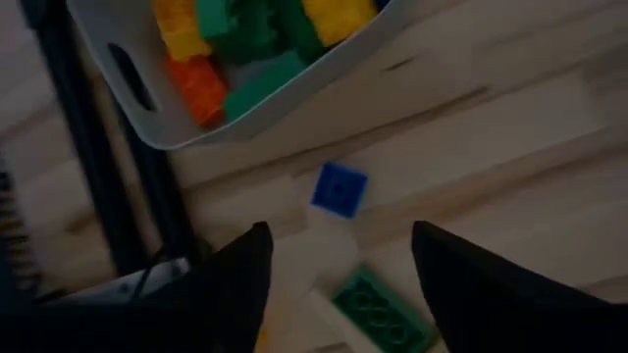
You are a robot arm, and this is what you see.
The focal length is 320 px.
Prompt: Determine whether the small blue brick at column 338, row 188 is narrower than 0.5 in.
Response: no

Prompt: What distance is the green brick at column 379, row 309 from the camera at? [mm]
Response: 222

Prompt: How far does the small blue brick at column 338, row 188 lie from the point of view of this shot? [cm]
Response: 22.4

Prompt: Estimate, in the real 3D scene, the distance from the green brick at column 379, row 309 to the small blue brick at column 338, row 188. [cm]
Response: 8.9

